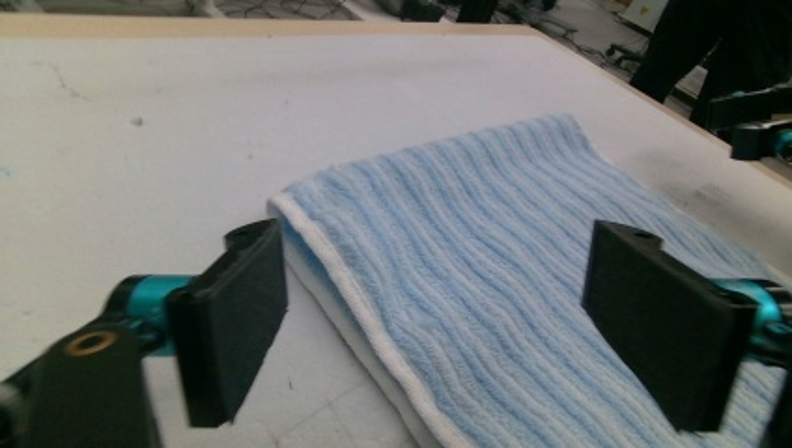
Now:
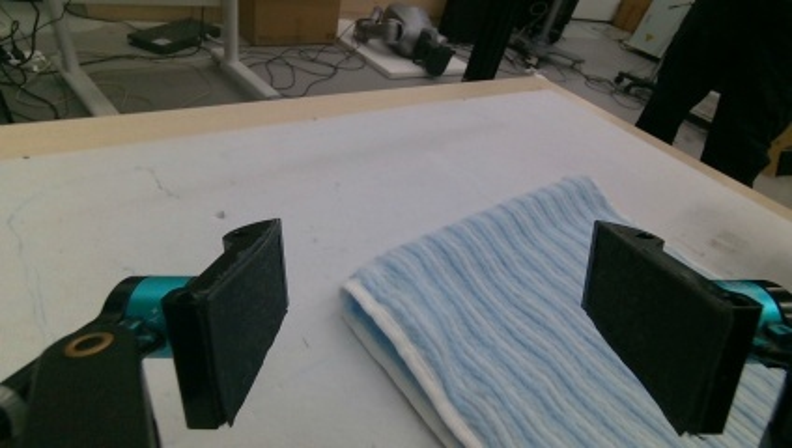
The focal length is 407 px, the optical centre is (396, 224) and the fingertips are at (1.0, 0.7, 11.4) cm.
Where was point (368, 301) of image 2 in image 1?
[299, 217]
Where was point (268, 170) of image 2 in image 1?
[204, 82]
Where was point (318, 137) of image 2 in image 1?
[271, 54]
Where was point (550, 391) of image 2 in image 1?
[508, 327]
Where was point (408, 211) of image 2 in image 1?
[363, 132]
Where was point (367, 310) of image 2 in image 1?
[295, 226]
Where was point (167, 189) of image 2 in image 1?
[72, 89]
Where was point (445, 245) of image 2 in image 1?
[401, 166]
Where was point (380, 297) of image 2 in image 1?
[313, 213]
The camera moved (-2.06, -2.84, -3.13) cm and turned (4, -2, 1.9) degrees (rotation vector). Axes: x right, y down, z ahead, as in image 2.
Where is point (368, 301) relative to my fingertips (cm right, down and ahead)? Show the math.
Same point in image 1: (299, 217)
Lens distortion: small
Corrected for the turn = (299, 217) rotated by (-4, 2, -1.9) degrees = (314, 248)
Shift in x = 314 - 368 = -54 px
Pixels from centre = 314 - 396 = -82 px
Depth = (focal length · move right - pixels from centre · move ahead) / shift = (407 · (-2.06) - (-82) · (-3.13)) / (-54) = (-838.42 - 256.66) / (-54) = -1095.08 / (-54) = 20.3 cm
Right of the camera = (x - centre x) · depth / focal length = (368 - 396) · 20.3 / 407 = -1.4 cm
Down from the camera = (y - centre y) · depth / focal length = (301 - 224) · 20.3 / 407 = 3.8 cm
From the fingertips = (right, down, depth) - fingertips = (-1.4, 3.8, 20.3) - (1.0, 0.7, 11.4) = (-2.4, 3.1, 8.9) cm
Between the fingers? no
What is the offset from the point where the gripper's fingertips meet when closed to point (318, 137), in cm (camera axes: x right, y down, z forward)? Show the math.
Same point in image 1: (271, 54)
Lens distortion: small
Corrected for the turn = (271, 54) rotated by (-4, 2, -1.9) degrees = (284, 92)
Shift in y = 92 - 137 = -45 px
Pixels from centre = 92 - 224 = -132 px
Depth = (focal length · move down - pixels from centre · move ahead) / shift = (407 · (-2.84) - (-132) · (-3.13)) / (-45) = (-1155.88 - 413.16) / (-45) = -1569.04 / (-45) = 34.9 cm
Right of the camera = (x - centre x) · depth / focal length = (318 - 396) · 34.9 / 407 = -6.7 cm
Down from the camera = (y - centre y) · depth / focal length = (137 - 224) · 34.9 / 407 = -7.5 cm
From the fingertips = (right, down, depth) - fingertips = (-6.7, -7.5, 34.9) - (1.0, 0.7, 11.4) = (-7.7, -8.2, 23.5) cm
Between the fingers? no
